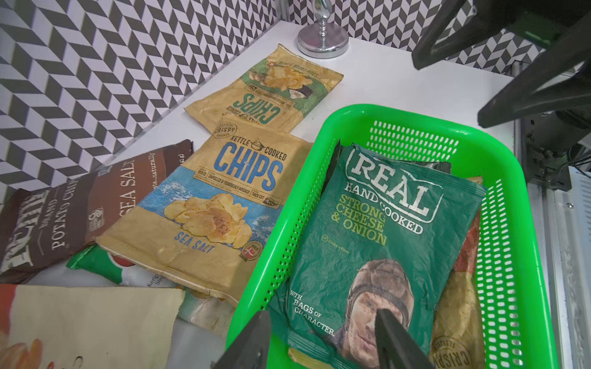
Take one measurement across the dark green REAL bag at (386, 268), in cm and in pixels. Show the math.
Real size ≈ 17.2 cm
Endpoints: (301, 237), (443, 289)
Size in pixels = √((443 − 301)² + (289 − 237)²) = 151 px
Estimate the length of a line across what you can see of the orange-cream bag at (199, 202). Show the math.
Real size ≈ 27.6 cm
Endpoints: (165, 276), (239, 118)
Size in pixels = √((239 − 165)² + (276 − 118)²) = 174 px
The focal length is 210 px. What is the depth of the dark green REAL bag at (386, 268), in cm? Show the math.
Depth = focal length × real size ÷ size in pixels = 210 × 17.2 ÷ 151 = 23.9 cm
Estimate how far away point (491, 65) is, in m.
0.53
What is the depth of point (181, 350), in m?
0.24
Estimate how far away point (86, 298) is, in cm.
23.2
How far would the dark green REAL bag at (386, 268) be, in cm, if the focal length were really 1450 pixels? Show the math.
Depth = focal length × real size ÷ size in pixels = 1450 × 17.2 ÷ 151 = 165.2 cm
